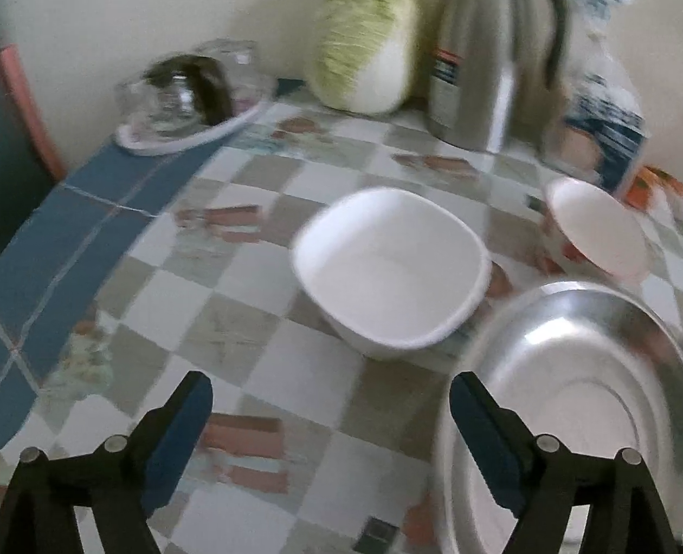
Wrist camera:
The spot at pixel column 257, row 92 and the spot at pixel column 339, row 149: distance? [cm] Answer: 20.4cm
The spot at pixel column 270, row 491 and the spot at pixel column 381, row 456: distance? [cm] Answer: 7.3cm
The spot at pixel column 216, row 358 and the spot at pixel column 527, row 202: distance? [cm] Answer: 34.0cm
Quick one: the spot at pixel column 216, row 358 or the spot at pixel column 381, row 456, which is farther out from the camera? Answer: the spot at pixel column 216, row 358
